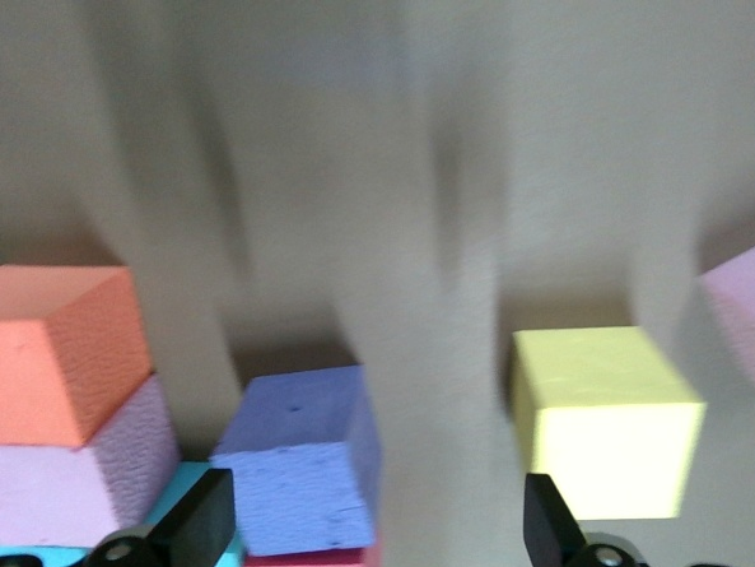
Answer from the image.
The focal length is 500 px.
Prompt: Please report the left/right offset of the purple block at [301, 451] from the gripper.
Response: left 3.5 centimetres

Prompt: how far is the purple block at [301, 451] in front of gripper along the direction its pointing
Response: 3.8 centimetres

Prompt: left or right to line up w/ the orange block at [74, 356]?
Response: left

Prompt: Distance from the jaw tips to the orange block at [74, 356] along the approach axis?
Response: 3.7 centimetres

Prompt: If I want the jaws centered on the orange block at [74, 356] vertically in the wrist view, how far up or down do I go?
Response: up 4.1 centimetres

